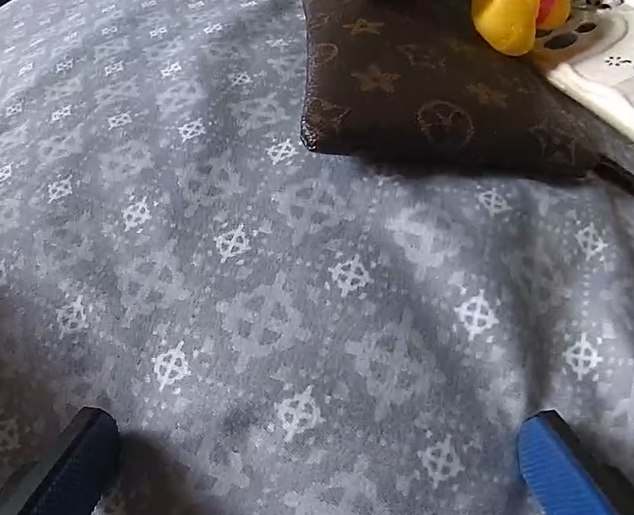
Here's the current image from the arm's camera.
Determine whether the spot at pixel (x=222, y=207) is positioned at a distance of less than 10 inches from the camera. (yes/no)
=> Yes
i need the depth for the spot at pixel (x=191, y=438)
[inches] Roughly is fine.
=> 4 inches
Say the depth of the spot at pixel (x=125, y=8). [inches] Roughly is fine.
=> 9 inches
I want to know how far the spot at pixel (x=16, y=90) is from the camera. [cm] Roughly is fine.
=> 19 centimeters
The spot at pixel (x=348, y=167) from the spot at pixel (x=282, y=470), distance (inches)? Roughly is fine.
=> 3 inches
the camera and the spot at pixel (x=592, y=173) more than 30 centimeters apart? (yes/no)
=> No
